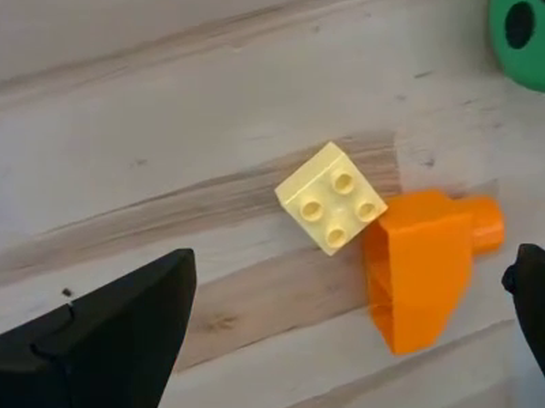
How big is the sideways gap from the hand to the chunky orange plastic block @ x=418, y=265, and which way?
Right: 3.3 cm
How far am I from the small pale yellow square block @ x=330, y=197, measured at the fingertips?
6.3 cm
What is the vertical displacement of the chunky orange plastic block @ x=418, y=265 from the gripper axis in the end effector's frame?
Down: 3.5 cm
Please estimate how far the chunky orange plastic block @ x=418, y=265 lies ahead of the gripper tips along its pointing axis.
6.0 cm
